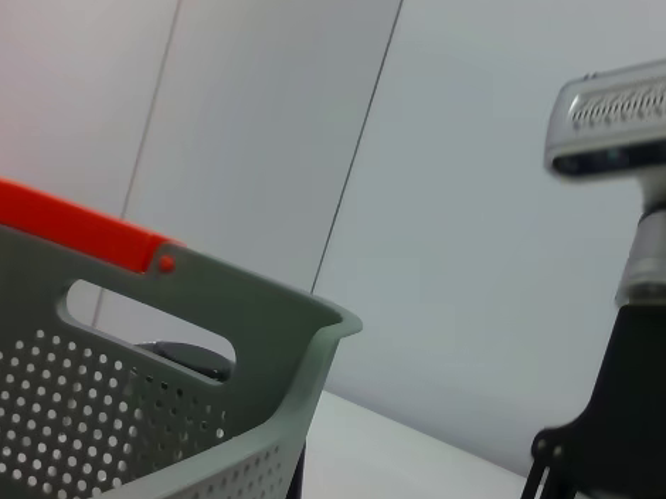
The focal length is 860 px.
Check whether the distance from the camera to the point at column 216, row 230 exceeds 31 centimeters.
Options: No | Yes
Yes
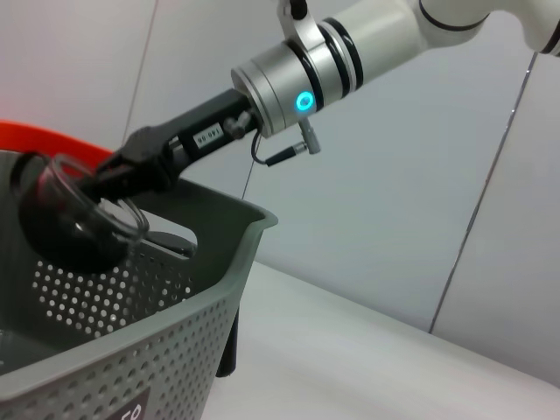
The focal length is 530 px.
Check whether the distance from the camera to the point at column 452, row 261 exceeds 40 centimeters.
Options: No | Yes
Yes
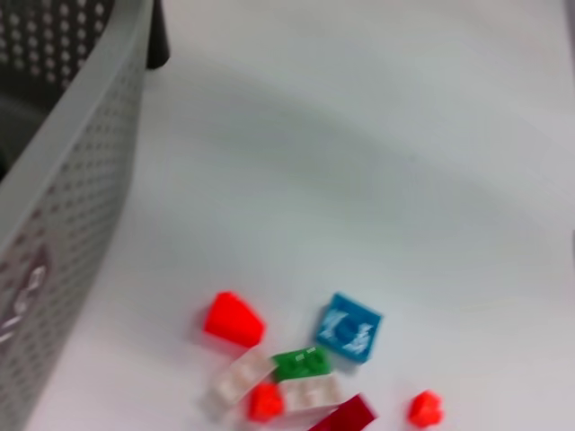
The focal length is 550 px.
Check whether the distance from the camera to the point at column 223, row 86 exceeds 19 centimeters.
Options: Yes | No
Yes
